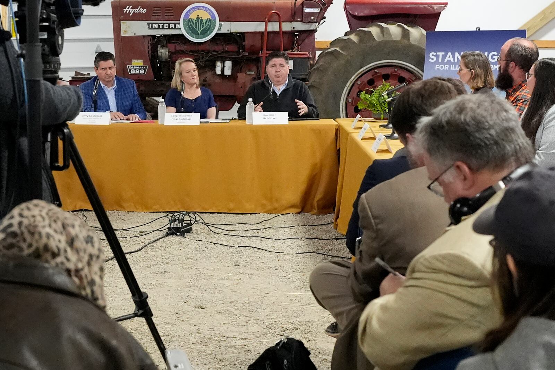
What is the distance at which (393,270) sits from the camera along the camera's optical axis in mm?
1329

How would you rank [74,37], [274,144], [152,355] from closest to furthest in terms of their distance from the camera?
[152,355]
[274,144]
[74,37]

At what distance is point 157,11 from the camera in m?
5.10

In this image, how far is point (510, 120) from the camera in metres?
1.20

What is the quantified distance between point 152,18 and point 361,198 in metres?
4.29

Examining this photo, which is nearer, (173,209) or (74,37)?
(173,209)

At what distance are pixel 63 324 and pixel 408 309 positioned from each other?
1.85 feet

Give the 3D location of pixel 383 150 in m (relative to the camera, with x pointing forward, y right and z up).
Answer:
(2.79, 0.54, 0.18)

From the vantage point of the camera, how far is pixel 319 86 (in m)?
4.59

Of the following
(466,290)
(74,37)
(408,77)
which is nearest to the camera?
(466,290)

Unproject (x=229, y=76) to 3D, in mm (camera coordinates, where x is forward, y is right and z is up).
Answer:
(5199, -457, 1041)

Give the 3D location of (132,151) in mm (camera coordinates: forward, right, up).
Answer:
(3729, -996, 231)

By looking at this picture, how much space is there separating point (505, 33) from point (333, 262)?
3.05 metres

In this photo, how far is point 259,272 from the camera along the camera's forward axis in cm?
288

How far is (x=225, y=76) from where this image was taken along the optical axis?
5188 mm

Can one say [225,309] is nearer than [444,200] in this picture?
No

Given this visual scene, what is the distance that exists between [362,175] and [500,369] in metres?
2.28

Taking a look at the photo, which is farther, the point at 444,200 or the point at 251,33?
the point at 251,33

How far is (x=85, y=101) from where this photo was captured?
430 cm

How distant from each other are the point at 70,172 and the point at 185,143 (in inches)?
34.3

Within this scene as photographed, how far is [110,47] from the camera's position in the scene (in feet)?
22.8

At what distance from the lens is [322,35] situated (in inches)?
278

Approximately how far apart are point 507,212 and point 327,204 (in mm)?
3198
